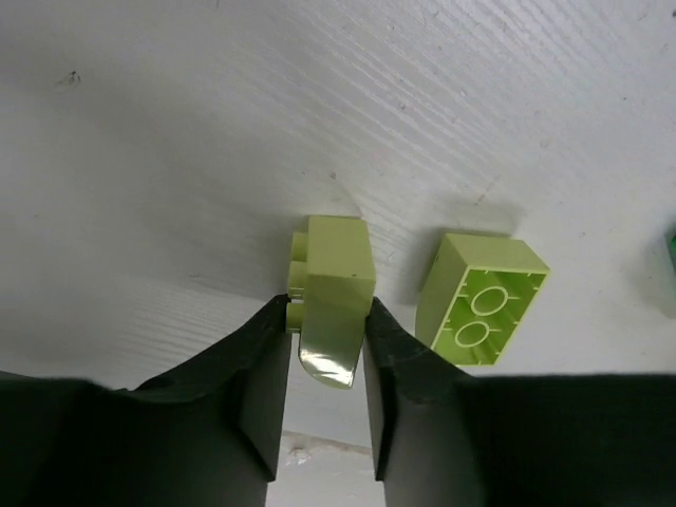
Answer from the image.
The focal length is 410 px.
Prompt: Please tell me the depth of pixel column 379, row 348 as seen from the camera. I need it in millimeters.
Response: 95 mm.

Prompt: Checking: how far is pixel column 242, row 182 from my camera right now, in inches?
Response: 4.9 in.

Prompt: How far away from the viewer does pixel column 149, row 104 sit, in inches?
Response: 4.3 in.

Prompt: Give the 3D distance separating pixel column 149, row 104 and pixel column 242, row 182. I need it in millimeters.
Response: 32 mm.

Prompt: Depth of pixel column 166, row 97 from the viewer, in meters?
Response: 0.108 m.

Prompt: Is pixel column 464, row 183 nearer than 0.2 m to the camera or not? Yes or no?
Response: Yes.

